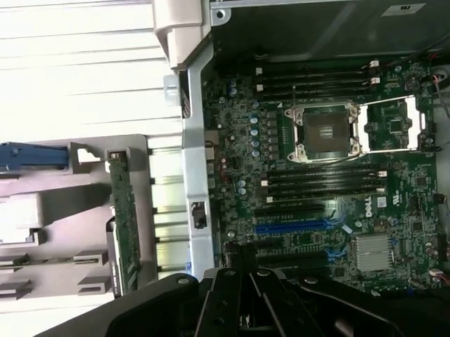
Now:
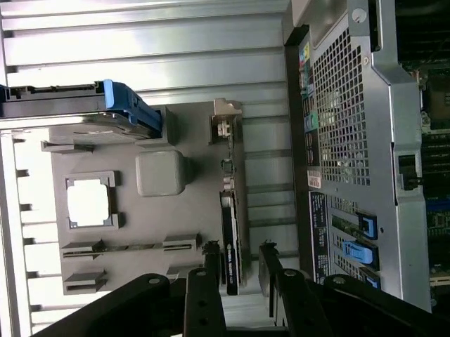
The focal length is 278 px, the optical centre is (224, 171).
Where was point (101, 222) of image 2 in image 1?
[23, 240]
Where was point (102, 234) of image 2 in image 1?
[26, 249]
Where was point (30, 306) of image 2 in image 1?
out of view
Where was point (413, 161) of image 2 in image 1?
[202, 207]
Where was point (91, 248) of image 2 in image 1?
[12, 262]
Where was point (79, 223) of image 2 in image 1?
[4, 240]
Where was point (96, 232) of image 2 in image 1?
[21, 248]
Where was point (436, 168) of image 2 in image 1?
[312, 193]
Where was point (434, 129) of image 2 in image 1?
[310, 159]
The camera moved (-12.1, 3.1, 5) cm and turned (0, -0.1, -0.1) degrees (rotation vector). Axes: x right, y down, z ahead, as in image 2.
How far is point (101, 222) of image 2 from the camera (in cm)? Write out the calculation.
Same point in image 1: (23, 240)
Lens distortion: small
Without the rotation = (23, 240) rotated by (0, 0.1, 0.1) degrees = (24, 240)
Disparity in x = 24 - 101 = -77 px
Pixels from centre = 24 - 224 = -200 px
Depth = (focal length * move right - pixels from centre * move ahead) / disparity = (278 * (-12.1) - (-200) * 5) / (-77) = (-3363.8 - (-1000)) / (-77) = -2363.8 / (-77) = 30.7 cm
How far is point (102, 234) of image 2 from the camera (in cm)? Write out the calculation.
Same point in image 1: (26, 249)
Lens distortion: small
Without the rotation = (26, 249) rotated by (0, 0.1, 0.1) degrees = (27, 249)
Disparity in x = 27 - 102 = -75 px
Pixels from centre = 27 - 224 = -197 px
Depth = (focal length * move right - pixels from centre * move ahead) / disparity = (278 * (-12.1) - (-197) * 5) / (-75) = (-3363.8 - (-985)) / (-75) = -2378.8 / (-75) = 31.7 cm
